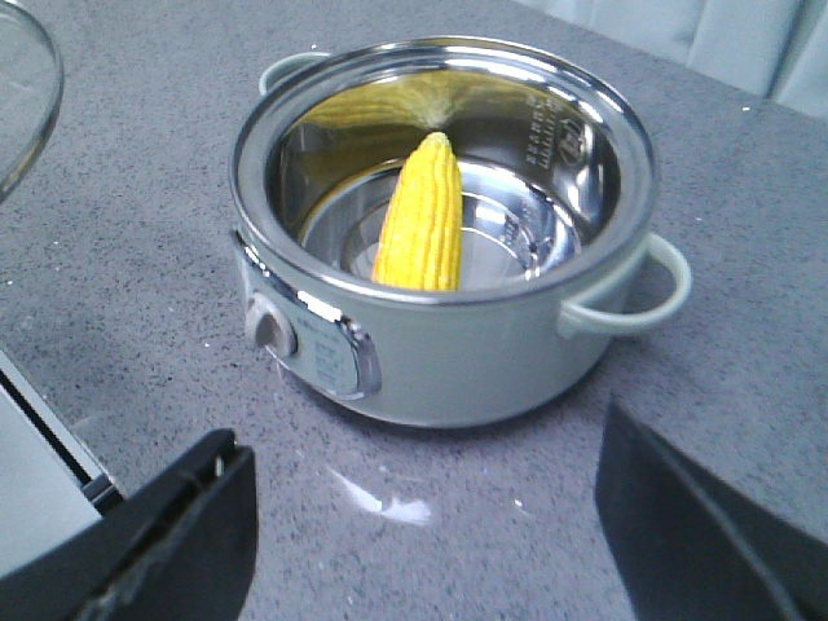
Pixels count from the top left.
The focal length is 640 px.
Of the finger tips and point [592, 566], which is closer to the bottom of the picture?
Point [592, 566]
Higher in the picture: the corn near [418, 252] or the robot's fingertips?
The corn near [418, 252]
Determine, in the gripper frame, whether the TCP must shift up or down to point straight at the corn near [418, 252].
Down
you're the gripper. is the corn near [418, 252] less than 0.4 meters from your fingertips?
Yes
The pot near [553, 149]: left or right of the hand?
Right
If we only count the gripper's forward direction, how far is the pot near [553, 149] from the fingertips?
33.6 centimeters
